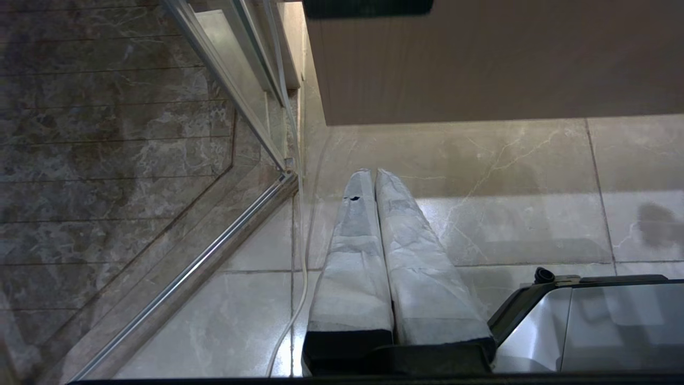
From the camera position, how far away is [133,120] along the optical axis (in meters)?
0.68

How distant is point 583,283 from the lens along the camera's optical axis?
14.19 inches

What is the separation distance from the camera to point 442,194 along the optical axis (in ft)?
2.12

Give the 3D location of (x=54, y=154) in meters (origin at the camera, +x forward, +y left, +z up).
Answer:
(0.667, 0.552, 0.084)

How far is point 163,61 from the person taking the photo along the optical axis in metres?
0.71

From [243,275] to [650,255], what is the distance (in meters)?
0.72

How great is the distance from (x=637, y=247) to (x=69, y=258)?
39.94 inches

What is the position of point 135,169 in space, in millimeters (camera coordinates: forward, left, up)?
(654, 388, 54)

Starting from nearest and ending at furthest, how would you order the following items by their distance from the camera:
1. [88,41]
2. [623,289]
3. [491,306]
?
[623,289]
[491,306]
[88,41]

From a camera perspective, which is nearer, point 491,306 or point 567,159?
point 491,306

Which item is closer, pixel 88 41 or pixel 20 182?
pixel 20 182

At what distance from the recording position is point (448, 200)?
64.3 cm

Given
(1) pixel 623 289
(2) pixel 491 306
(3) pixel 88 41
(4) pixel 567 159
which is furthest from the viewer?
(3) pixel 88 41

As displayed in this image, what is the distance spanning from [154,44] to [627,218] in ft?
3.22

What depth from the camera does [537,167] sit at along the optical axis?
65.2cm

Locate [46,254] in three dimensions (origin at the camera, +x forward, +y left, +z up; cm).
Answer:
(62.3, 53.0, -10.2)

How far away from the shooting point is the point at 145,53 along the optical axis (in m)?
0.72

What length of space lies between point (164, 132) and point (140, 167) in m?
0.08

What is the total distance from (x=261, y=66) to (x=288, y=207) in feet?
0.83

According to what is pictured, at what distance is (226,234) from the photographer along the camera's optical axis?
602 millimetres

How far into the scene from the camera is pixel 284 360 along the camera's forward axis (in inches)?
22.96

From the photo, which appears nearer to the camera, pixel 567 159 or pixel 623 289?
pixel 623 289

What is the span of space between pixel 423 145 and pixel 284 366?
1.535 ft
